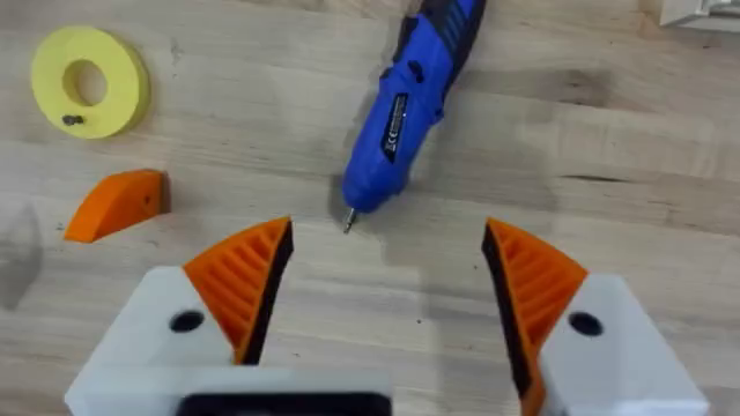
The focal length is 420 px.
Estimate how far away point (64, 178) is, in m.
0.372
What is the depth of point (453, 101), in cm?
35.0
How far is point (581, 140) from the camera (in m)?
0.353
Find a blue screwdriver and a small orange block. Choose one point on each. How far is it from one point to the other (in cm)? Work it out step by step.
Blue screwdriver: at (405, 105), depth ≈ 31.2 cm
Small orange block: at (119, 205), depth ≈ 31.4 cm
Offset in the image plane ≈ 22.4 cm
Depth offset = 31.4 - 31.2 = 0.2 cm
Distance = √(offset in the image plane² + depth offset²) = √(22.4² + 0.2²) = 22.4 cm
